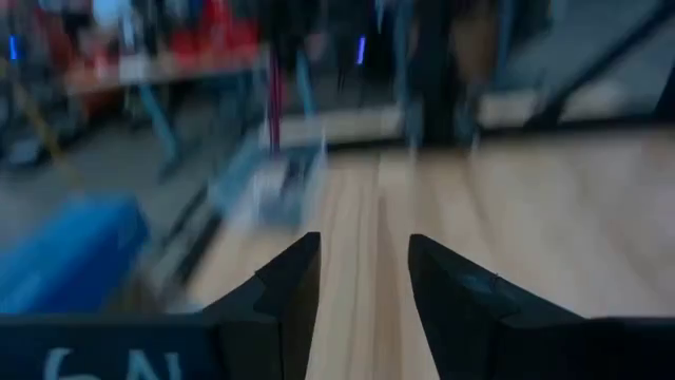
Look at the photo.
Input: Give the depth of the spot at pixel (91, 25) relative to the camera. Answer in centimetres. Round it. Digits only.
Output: 275
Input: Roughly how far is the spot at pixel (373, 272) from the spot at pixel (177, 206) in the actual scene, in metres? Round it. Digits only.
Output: 2.05
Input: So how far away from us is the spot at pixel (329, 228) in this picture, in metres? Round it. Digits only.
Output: 0.49
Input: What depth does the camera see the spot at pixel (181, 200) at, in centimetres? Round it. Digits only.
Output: 221
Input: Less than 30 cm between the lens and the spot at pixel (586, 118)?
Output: Nope
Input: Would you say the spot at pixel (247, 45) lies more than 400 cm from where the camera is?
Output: Nope
